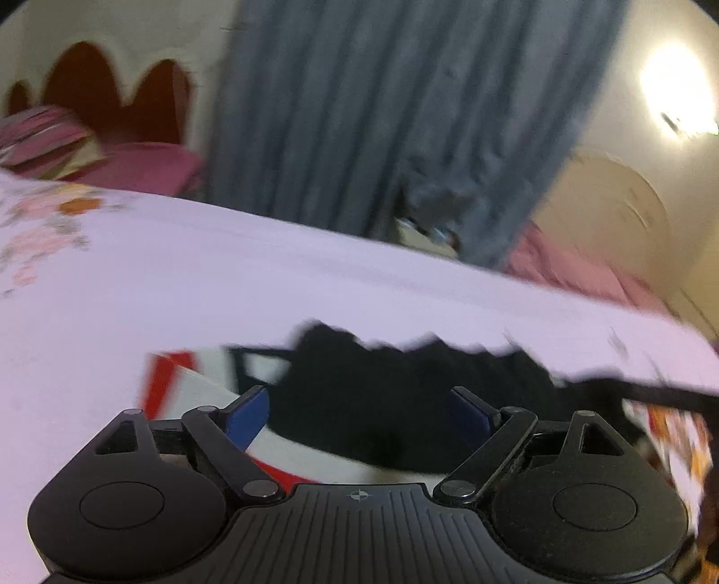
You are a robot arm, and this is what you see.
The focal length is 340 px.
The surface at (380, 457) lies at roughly 18.6 centimeters from the camera.
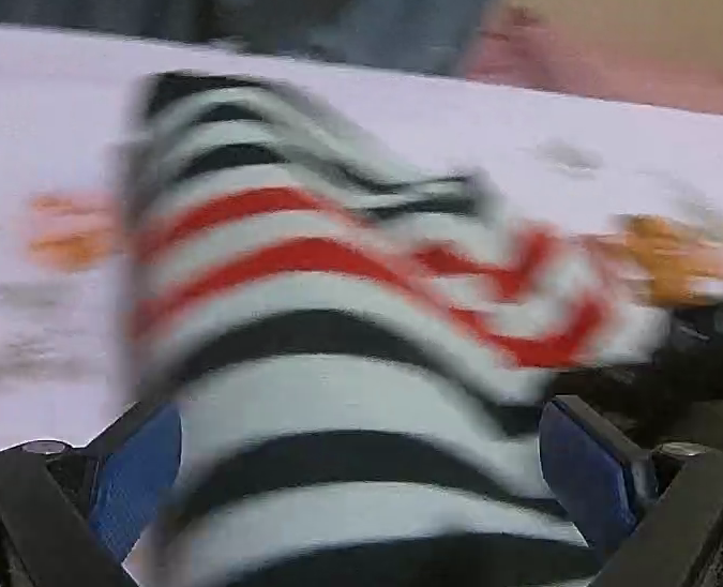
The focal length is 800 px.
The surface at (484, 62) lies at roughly 161.8 centimeters from the camera.
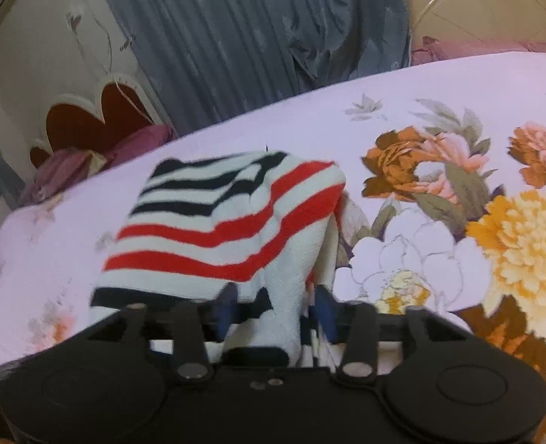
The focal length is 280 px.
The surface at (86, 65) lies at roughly 129.0 centimeters from the camera.
